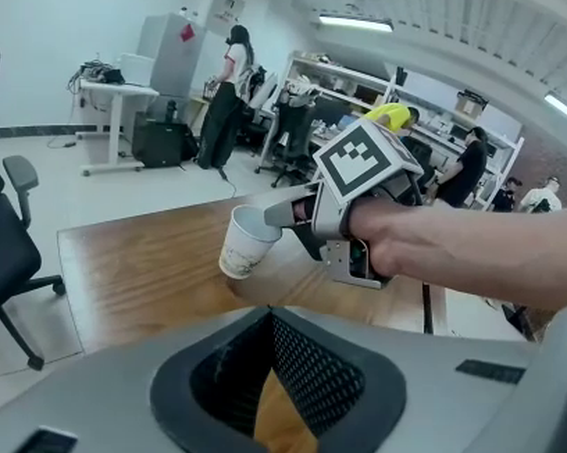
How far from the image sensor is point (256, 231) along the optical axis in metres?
0.291

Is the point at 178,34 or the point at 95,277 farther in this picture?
the point at 178,34

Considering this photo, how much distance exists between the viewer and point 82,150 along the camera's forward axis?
1.507m

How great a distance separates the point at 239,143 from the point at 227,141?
4.452 feet

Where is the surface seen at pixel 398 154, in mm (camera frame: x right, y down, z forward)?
(97, -58, 157)

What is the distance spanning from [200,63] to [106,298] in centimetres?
293.6

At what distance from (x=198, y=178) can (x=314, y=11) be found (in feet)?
12.670

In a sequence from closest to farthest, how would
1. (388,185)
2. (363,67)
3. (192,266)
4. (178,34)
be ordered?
(388,185), (192,266), (178,34), (363,67)

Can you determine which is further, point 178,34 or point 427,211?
point 178,34

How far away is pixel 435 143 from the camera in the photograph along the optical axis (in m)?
2.546

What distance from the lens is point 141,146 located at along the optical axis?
166.1cm

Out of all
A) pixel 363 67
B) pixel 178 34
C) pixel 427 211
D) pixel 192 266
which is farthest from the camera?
pixel 363 67

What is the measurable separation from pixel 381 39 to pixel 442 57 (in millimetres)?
1106

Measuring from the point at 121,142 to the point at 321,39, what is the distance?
405.6 centimetres

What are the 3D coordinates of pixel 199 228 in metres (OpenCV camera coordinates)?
(-0.162, 0.006, 0.388)

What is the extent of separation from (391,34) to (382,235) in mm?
4017

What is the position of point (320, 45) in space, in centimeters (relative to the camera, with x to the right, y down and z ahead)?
(82.1, -372.6, 336.8)

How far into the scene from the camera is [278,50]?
285.8 centimetres

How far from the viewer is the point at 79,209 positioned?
1073mm

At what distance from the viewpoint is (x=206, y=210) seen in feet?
1.445

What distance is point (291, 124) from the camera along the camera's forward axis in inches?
86.96

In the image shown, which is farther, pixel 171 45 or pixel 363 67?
pixel 363 67

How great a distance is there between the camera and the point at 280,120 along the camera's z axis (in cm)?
231.1
